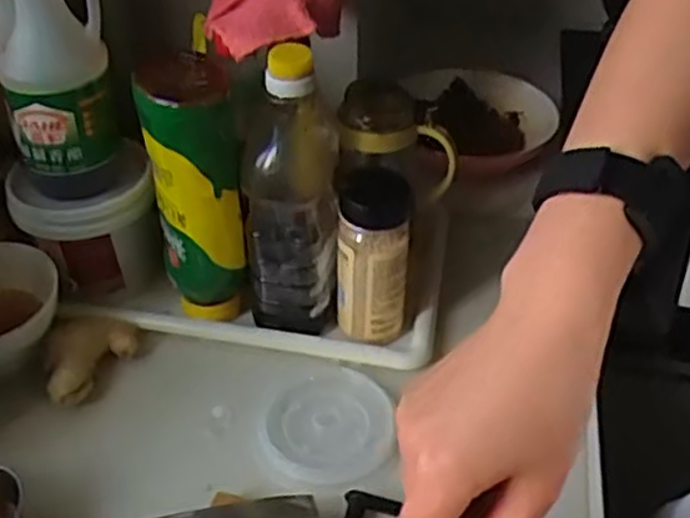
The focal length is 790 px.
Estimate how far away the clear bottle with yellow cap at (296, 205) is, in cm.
65.2
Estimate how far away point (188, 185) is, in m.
0.61
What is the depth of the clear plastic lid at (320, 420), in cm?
61.0
